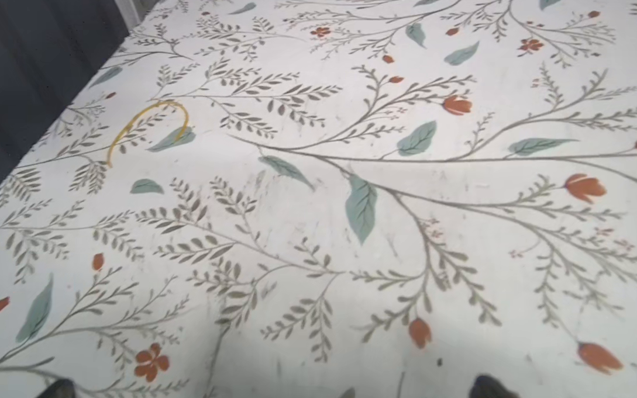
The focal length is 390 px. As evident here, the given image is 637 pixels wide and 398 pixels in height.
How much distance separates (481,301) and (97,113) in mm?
271

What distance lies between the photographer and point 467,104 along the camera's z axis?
0.235 meters

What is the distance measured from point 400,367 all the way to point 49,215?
0.667ft

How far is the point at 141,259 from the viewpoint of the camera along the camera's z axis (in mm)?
191

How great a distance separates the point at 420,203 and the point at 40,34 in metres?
0.347

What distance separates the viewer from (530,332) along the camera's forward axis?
156mm

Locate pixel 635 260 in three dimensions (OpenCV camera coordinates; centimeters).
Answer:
(12.1, 2.1, 17.0)

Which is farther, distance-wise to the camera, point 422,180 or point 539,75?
point 539,75

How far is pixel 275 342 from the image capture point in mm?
160

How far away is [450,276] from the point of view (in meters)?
0.172

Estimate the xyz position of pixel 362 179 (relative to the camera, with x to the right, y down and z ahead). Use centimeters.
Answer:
(2.2, -1.0, 20.9)

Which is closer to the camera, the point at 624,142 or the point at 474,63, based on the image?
the point at 624,142

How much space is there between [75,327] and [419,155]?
0.185 metres

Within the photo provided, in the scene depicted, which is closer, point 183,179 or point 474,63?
point 183,179

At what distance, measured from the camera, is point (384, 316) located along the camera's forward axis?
0.164 meters

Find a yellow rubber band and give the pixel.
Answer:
(186, 120)

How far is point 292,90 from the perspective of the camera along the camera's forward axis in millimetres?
265

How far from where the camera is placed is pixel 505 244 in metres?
0.179
